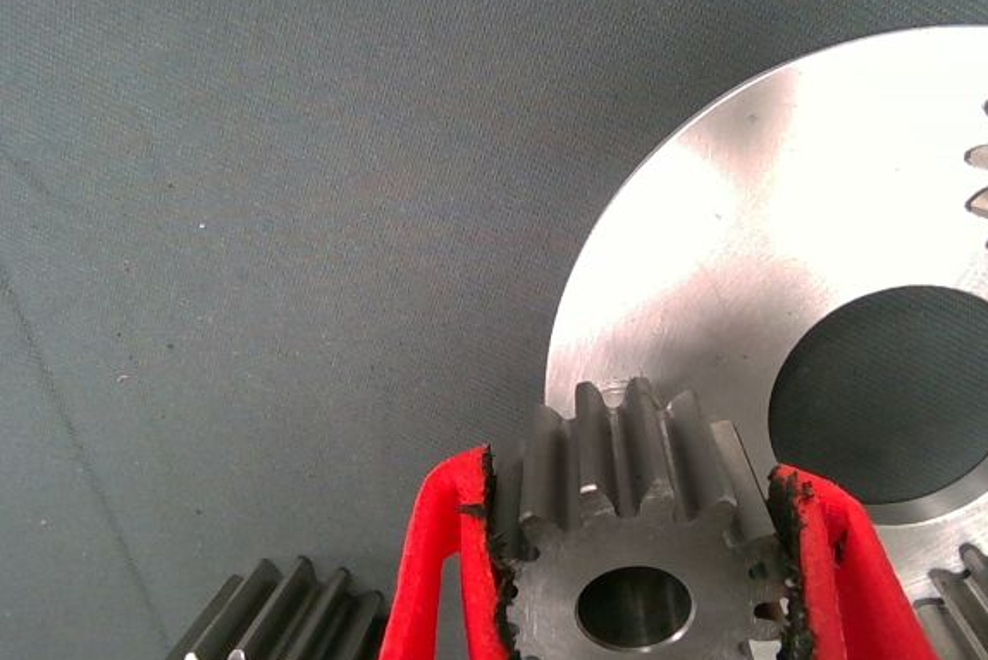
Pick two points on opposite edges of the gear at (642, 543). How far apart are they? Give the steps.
Real size ≈ 3.1 cm
Edge pixels: (513, 560), (772, 526)
Size in pixels = √((772 − 513)² + (560 − 526)²) = 261 px
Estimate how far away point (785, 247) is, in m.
0.12
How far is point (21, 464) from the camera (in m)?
0.16
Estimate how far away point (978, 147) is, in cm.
11.4
